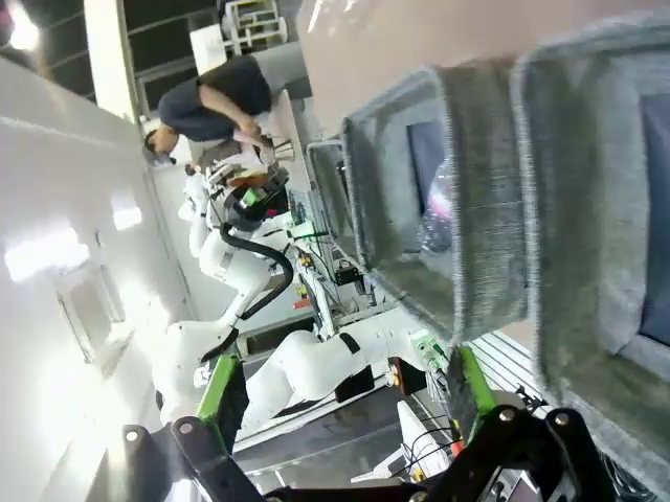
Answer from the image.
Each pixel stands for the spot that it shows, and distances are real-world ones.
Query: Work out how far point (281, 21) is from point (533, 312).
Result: about 4888 mm
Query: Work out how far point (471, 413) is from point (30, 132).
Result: about 3250 mm
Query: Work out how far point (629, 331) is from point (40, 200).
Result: about 3080 mm
